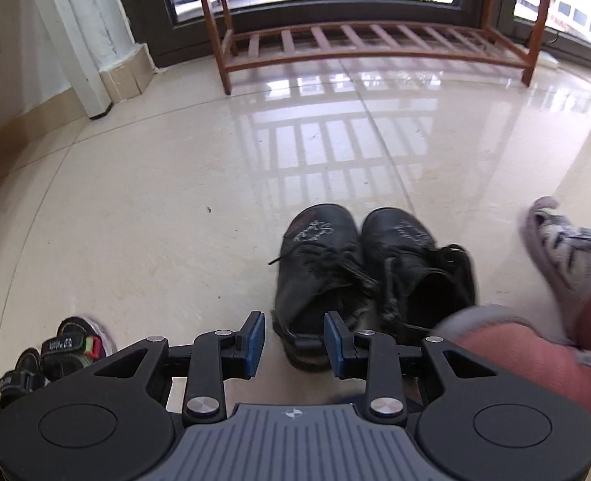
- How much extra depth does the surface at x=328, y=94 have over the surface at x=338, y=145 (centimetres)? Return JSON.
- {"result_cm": 8.5}
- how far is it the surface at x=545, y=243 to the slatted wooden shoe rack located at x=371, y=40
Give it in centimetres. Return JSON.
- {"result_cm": 55.8}
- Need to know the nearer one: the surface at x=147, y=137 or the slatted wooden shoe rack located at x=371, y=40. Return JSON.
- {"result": "surface at x=147, y=137"}
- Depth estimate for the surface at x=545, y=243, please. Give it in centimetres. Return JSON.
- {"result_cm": 27.2}
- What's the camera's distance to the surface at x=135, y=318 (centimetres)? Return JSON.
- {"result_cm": 30.1}
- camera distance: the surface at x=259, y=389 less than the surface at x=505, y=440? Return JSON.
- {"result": false}
